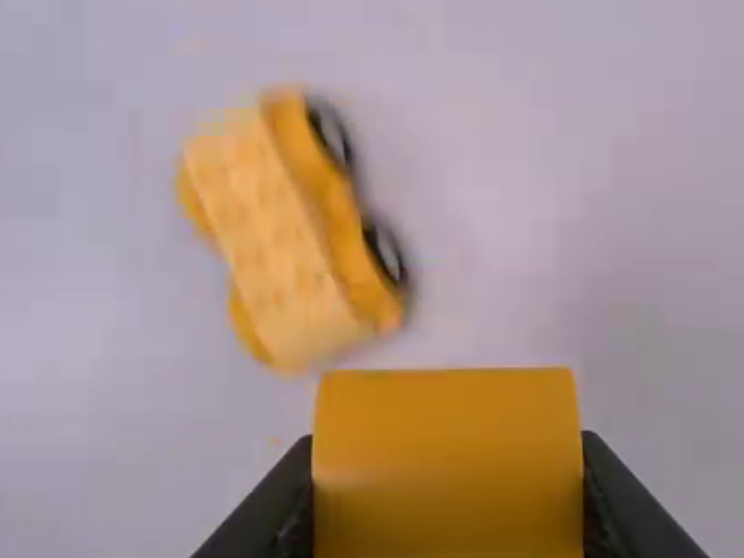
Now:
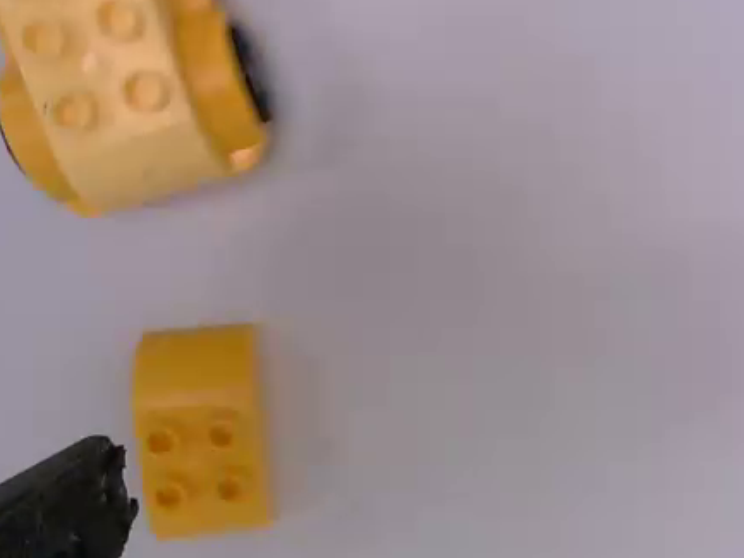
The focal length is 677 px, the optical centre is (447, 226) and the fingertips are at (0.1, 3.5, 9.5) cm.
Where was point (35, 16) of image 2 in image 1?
[240, 243]
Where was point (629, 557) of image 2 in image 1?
out of view
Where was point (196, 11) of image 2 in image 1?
[341, 222]
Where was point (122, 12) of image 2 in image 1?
[289, 233]
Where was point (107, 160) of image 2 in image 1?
[289, 331]
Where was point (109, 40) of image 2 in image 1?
[283, 252]
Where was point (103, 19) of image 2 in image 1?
[279, 239]
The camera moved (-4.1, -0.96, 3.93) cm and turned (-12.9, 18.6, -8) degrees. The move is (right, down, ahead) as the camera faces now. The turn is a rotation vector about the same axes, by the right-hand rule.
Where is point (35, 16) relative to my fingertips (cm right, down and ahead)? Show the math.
Match in image 1: (240, 243)
Lens distortion: small
With the camera's turn undone = (240, 243) rotated by (12.9, -18.6, 8) degrees = (-37, 24)
Parallax in x = -37 − 35 = -72 px
Pixels from centre = -37 − 447 = -484 px
Depth = (focal length × move right − pixels from centre × move ahead) ÷ parallax = (677 × (-4.1) − (-484) × 3.93) ÷ (-72) = (-2775.7 − (-1902.12)) ÷ (-72) = -873.58 ÷ (-72) = 12.1 cm
Right of the camera = (x − centre x) × depth ÷ focal length = (35 − 447) × 12.1 ÷ 677 = -7.4 cm
Down from the camera = (y − centre y) × depth ÷ focal length = (16 − 226) × 12.1 ÷ 677 = -3.8 cm
From the fingertips = (right, down, depth) − fingertips = (-7.4, -3.8, 12.1) − (0.1, 3.5, 9.5) = (-7.5, -7.3, 2.6) cm
Would closing now pinch that exact spot? no
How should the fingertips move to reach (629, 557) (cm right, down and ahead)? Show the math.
Match in image 1: out of view, so can't triangulate
Depth ≈ 21.9 cm
Right of the camera = (x − centre x) × depth ÷ focal length = (629 − 447) × 21.9 ÷ 677 = 5.9 cm
Down from the camera = (y − centre y) × depth ÷ focal length = (557 − 226) × 21.9 ÷ 677 = 10.7 cm
From the fingertips = (right, down, depth) − fingertips = (5.9, 10.7, 21.9) − (0.1, 3.5, 9.5) = (5.8, 7.2, 12.4) cm
Would closing now pinch that exact spot? no
